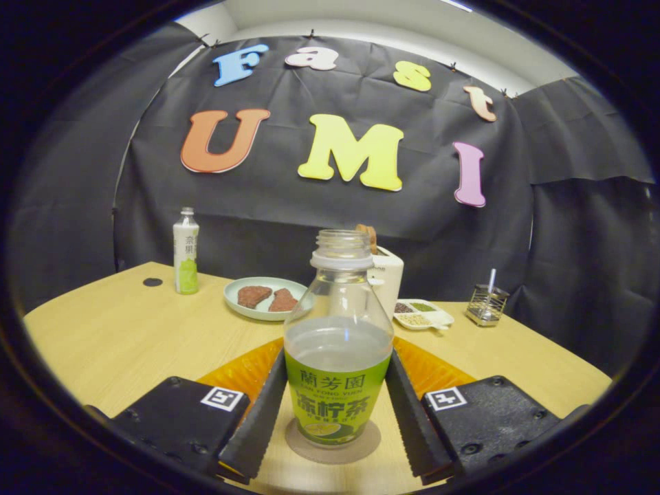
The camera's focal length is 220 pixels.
1. How far off is the spot at (x=234, y=341) from whoever took this picture? Measure in cm. No need to be exact. Don't use digits.
twenty-nine centimetres
2. closer to camera: the spot at (x=168, y=317) or the spot at (x=345, y=331)?
the spot at (x=345, y=331)
3. How much distance separates the camera from the spot at (x=179, y=308)? Measure in cm. No need to be exact. Don't use digits.
thirty-five centimetres
4. In this image, which is closer: the spot at (x=219, y=148) or the spot at (x=464, y=249)?
the spot at (x=219, y=148)
